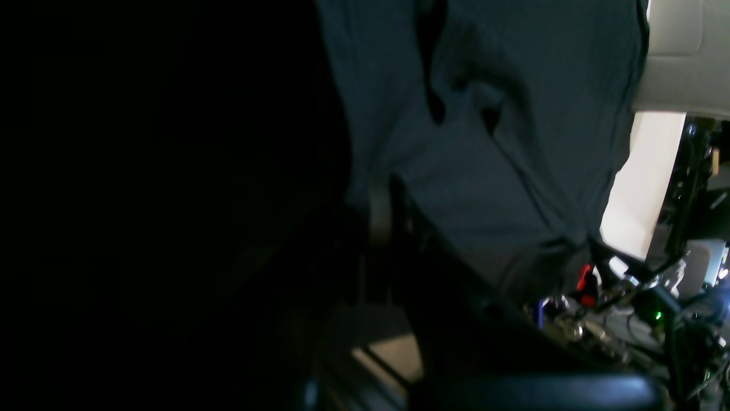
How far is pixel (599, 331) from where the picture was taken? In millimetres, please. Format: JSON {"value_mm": 848}
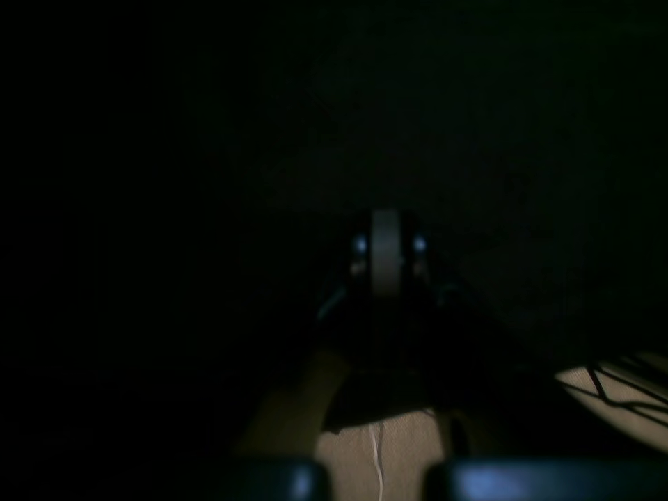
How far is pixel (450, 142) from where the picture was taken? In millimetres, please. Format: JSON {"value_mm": 123}
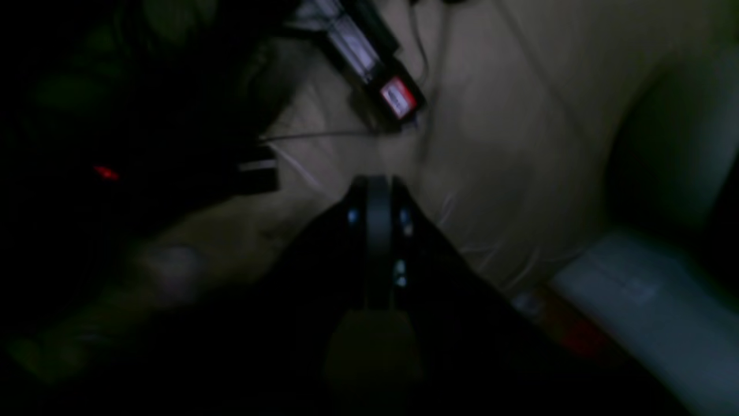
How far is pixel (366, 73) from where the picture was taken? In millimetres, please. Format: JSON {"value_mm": 696}
